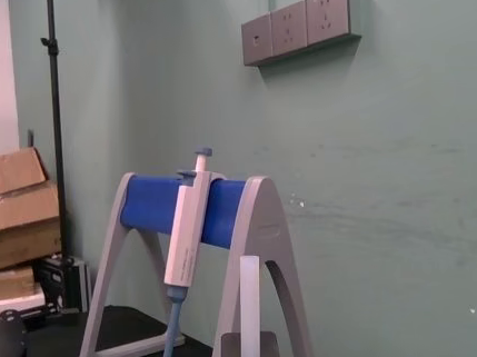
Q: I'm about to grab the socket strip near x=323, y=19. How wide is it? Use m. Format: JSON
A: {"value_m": 0.090}
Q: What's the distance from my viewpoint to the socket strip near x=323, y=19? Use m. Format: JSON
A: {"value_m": 0.741}
